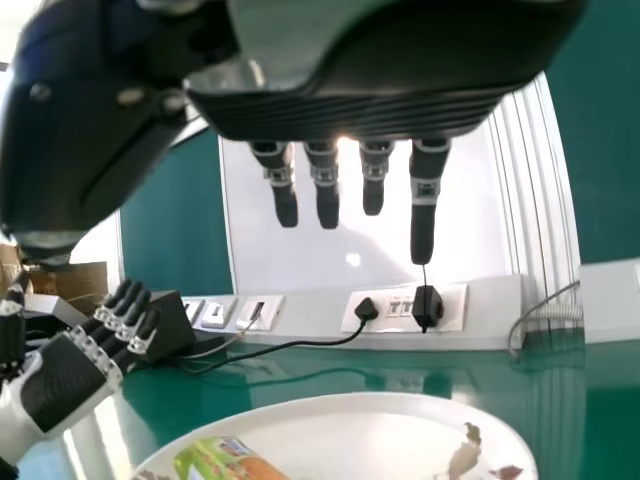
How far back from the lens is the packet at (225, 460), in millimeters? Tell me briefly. From the lens, the packet at (225, 460) is about 199 millimeters away.
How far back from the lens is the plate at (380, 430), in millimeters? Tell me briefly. From the lens, the plate at (380, 430) is about 313 millimeters away.
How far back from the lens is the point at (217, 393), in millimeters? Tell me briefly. From the lens, the point at (217, 393) is about 488 millimeters away.
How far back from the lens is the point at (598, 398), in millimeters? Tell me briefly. From the lens, the point at (598, 398) is about 284 millimeters away.
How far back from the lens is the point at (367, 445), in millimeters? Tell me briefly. From the lens, the point at (367, 445) is about 292 millimeters away.
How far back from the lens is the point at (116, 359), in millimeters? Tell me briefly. From the lens, the point at (116, 359) is about 284 millimeters away.
